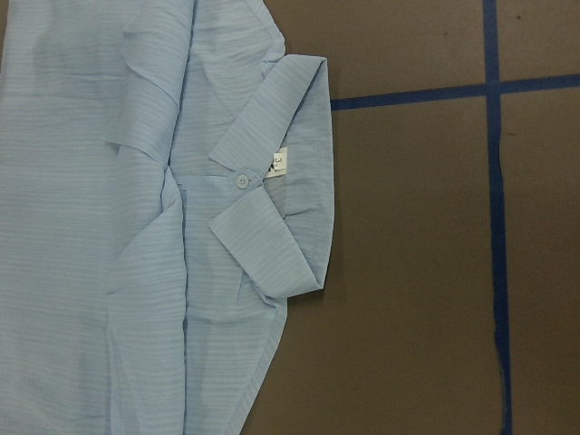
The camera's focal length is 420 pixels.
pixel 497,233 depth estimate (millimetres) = 309
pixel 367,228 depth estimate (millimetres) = 339
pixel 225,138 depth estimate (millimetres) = 391
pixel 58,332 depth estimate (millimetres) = 409
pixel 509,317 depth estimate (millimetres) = 298
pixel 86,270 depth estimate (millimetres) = 414
